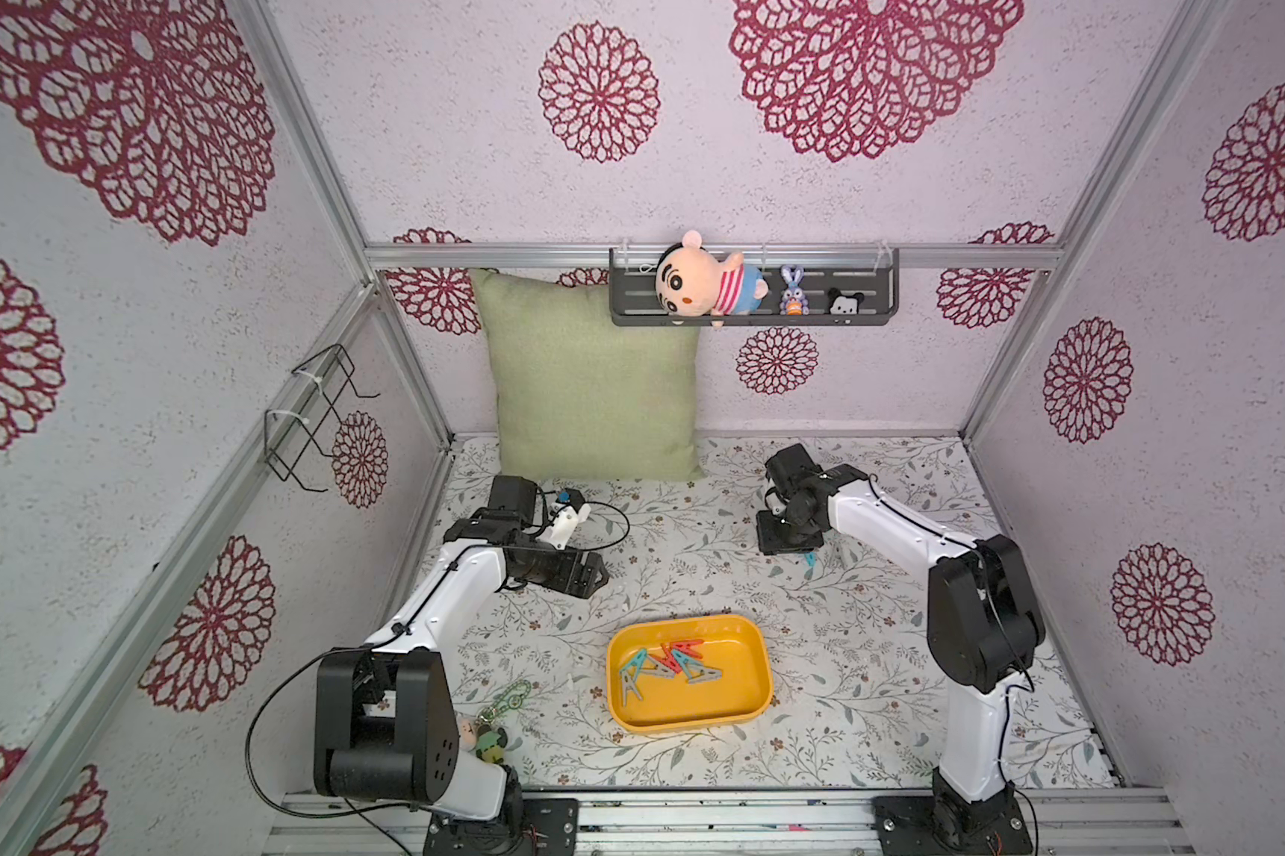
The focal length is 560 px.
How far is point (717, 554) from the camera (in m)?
1.048
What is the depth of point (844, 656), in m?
0.920
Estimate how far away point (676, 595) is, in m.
0.995
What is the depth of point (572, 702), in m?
0.868
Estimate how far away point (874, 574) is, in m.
1.021
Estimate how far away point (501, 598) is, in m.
0.985
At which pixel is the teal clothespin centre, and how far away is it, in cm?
(682, 660), 90.1 cm
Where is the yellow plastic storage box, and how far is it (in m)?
(700, 670), 0.892 m
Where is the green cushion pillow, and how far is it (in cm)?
(595, 378), 99.7 cm
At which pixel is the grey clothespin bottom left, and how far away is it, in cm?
(627, 683), 87.4 cm
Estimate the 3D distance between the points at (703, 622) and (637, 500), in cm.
29.9
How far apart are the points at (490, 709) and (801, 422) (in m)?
0.863
